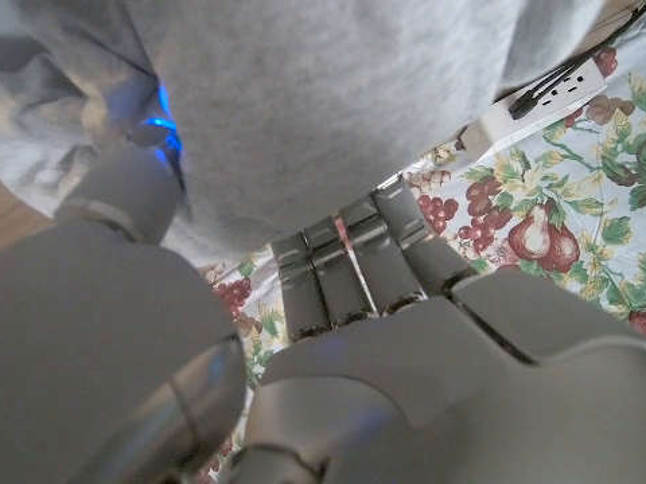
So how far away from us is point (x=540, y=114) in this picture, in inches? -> Point (x=540, y=114) sits about 14.5 in away.
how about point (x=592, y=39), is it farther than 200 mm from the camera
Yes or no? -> Yes
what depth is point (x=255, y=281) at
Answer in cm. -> Maybe 47.8 cm.
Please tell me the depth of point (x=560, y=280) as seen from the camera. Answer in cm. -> Roughly 42.0 cm from the viewpoint.
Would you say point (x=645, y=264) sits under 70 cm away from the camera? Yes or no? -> Yes
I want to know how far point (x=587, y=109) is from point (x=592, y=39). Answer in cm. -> Straight line: 14.5 cm.
